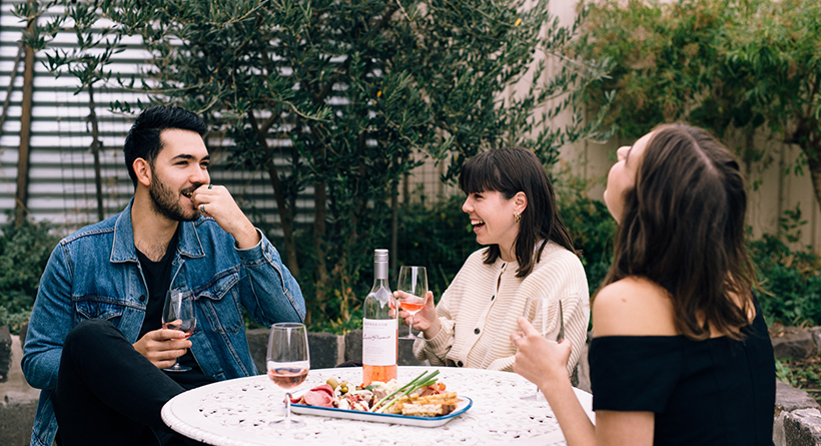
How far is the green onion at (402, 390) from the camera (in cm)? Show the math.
Opposite edges: (372, 411), (438, 370)
Real span: about 19.2 cm
Apparent span = sqrt((438 - 372)^2 + (411 - 370)^2) = 78 px
Focal length: about 620 px
Depth = focal length * real span / apparent span = 620 * 19.2 / 78 = 152.6 cm
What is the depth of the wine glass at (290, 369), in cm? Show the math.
Opposite edges: (288, 322), (288, 428)
Real span: about 24.6 cm
Apparent span = 428 - 322 = 106 px
Depth = focal length * real span / apparent span = 620 * 24.6 / 106 = 143.9 cm
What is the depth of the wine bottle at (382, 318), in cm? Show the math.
Opposite edges: (380, 249), (379, 381)
Real span: about 36.7 cm
Apparent span = sqrt((380 - 379)^2 + (381 - 249)^2) = 132 px
Depth = focal length * real span / apparent span = 620 * 36.7 / 132 = 172.4 cm
